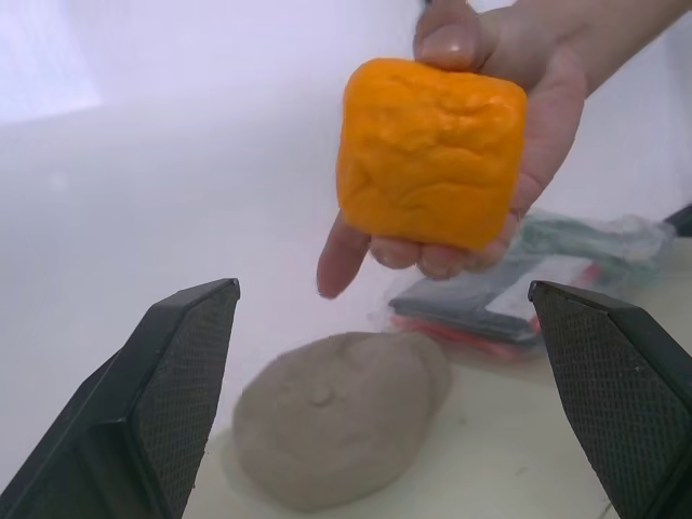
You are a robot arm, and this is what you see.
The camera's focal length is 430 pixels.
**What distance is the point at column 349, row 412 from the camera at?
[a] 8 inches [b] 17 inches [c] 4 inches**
b

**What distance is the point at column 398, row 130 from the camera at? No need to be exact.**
5 inches

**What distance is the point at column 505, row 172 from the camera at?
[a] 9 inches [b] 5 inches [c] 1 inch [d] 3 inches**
b

